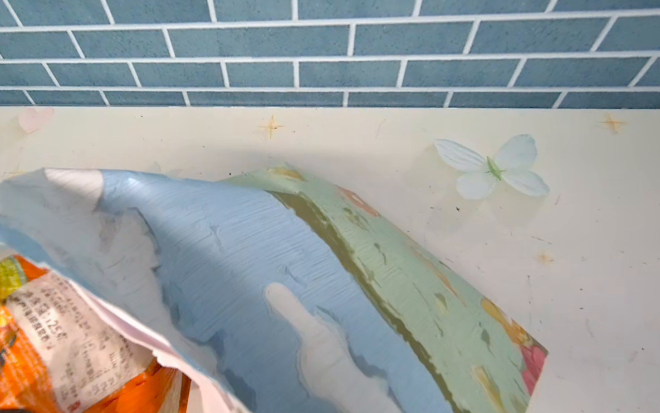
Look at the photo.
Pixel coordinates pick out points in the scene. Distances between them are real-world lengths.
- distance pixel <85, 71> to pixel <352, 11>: 341 mm
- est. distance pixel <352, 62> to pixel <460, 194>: 184 mm
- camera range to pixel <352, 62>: 464 mm
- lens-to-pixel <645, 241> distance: 404 mm
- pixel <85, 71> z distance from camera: 462 mm
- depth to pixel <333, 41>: 444 mm
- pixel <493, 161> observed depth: 446 mm
